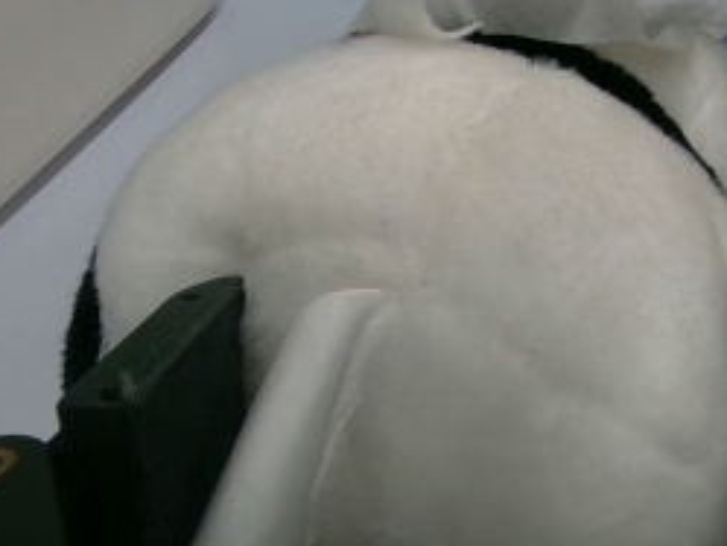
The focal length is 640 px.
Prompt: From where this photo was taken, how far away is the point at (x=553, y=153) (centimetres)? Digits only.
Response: 9.6

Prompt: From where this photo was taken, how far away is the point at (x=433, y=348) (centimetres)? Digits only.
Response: 9.1

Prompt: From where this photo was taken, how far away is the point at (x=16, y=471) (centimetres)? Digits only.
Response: 6.4

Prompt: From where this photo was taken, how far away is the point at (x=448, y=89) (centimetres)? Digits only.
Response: 10.8

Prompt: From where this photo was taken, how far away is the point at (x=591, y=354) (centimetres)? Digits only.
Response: 8.5

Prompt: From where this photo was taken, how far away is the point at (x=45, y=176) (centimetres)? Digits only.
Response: 29.6

